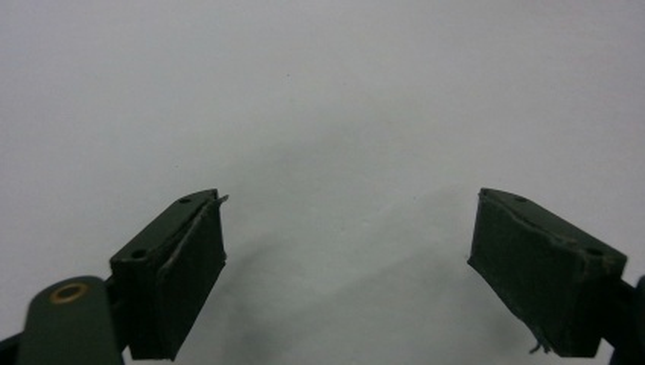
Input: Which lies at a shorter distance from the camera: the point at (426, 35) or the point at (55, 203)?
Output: Of the point at (426, 35) and the point at (55, 203), the shallower in depth is the point at (55, 203).
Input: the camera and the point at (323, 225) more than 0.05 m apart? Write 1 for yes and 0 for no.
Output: 1
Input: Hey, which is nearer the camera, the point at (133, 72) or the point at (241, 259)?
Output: When the point at (133, 72) and the point at (241, 259) are compared by distance to the camera, the closer is the point at (241, 259).
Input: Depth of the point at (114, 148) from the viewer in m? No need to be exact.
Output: In camera coordinates, the point at (114, 148) has a depth of 0.14 m.
